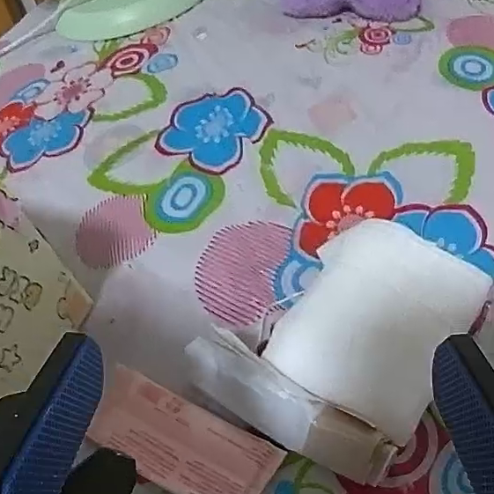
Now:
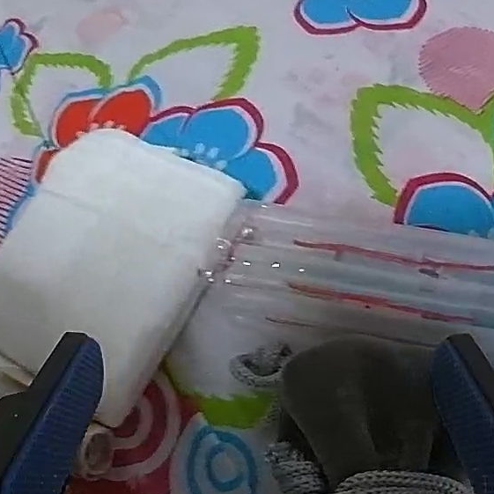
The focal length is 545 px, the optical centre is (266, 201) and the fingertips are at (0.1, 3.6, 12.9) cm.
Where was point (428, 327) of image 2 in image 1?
out of view
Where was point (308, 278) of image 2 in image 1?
out of view
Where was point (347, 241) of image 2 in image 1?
out of view
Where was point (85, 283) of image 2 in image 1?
[385, 343]
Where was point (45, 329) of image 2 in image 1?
[354, 378]
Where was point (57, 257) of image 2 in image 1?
[361, 321]
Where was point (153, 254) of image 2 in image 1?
[435, 324]
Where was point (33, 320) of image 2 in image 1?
[344, 371]
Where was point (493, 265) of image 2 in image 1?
out of view
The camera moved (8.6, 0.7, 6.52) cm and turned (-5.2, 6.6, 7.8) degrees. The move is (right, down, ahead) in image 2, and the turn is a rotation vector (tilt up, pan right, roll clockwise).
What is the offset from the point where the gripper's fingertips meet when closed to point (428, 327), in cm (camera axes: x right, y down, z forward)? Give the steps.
In image 1: out of view, so can't triangulate
Depth by eye ≈ 13.6 cm
Right of the camera ≈ 4.3 cm
Down from the camera ≈ 3.3 cm
Offset = (right, down, depth) - fingertips = (4.3, 3.3, 13.6) - (0.1, 3.6, 12.9) = (4.2, -0.3, 0.7) cm
Is that point where the fingertips would close? maybe
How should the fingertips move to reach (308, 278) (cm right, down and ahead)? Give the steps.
In image 1: out of view, so can't triangulate
Depth by eye ≈ 14.9 cm
Right of the camera = (x - centre x) × depth / focal length = (308 - 266) × 14.9 / 545 = 1.1 cm
Down from the camera = (y - centre y) × depth / focal length = (278 - 201) × 14.9 / 545 = 2.1 cm
Offset = (right, down, depth) - fingertips = (1.1, 2.1, 14.9) - (0.1, 3.6, 12.9) = (1.0, -1.5, 2.0) cm
Is that point where the fingertips would close? no
